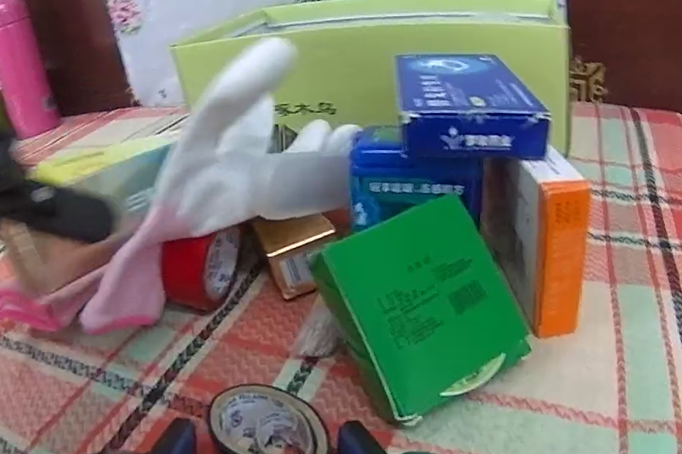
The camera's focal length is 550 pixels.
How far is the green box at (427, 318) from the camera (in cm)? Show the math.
Real span ~ 6.3 cm
Opposite edges: (382, 222), (463, 393)
Apparent span = sqrt((463 - 382)**2 + (393 - 222)**2) = 189 px
Distance = focal length * real span / apparent span = 550 * 6.3 / 189 = 18.3 cm
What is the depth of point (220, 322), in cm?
24.1
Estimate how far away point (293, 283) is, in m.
0.238
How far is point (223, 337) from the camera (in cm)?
23.2
